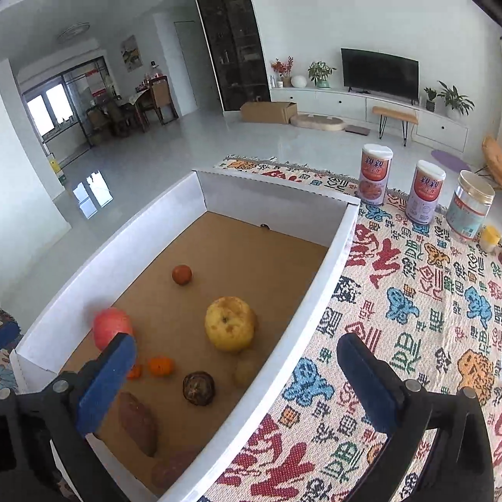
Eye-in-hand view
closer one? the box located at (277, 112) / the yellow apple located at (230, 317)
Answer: I'd say the yellow apple.
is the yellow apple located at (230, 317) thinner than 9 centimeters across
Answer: yes
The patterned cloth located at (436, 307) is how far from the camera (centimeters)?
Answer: It's 26.2 centimeters away.
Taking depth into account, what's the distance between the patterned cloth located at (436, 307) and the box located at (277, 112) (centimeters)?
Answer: Somewhere around 270.8 centimeters.
